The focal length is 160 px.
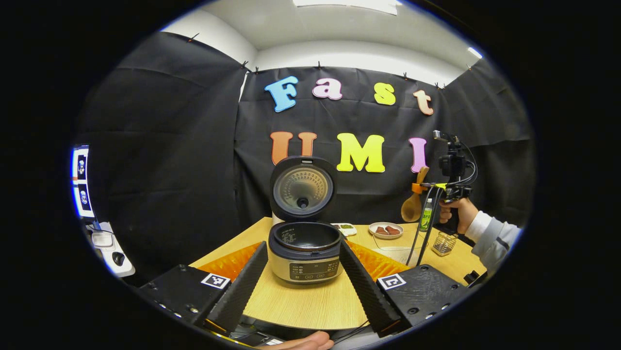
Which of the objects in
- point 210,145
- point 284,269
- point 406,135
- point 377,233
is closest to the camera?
point 284,269

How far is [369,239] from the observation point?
635 millimetres

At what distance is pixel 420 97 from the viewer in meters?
0.819

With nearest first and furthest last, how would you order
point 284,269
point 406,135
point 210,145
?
point 284,269 < point 210,145 < point 406,135

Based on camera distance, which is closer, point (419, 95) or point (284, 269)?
point (284, 269)

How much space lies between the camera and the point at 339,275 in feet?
1.233

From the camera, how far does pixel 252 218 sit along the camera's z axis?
101.7 centimetres

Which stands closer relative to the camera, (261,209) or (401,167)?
(401,167)

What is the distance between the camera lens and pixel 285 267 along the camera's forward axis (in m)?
0.308

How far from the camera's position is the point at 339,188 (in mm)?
964

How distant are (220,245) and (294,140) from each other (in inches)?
37.77

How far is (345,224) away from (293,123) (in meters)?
0.796

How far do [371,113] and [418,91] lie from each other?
560mm

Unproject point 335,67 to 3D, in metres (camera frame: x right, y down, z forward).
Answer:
(0.208, -1.001, 0.917)

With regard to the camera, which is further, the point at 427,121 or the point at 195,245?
the point at 427,121

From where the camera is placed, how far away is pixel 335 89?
3.063 ft

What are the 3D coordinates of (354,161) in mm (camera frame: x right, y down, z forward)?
(290, -125, 953)

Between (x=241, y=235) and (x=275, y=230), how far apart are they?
1.050 feet

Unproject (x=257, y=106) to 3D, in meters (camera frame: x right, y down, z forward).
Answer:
(-0.375, -0.592, 0.974)

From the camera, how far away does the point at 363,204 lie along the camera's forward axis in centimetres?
95.2

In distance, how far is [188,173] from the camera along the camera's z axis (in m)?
0.670

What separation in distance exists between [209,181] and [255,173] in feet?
1.029

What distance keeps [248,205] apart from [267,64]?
4.398 feet
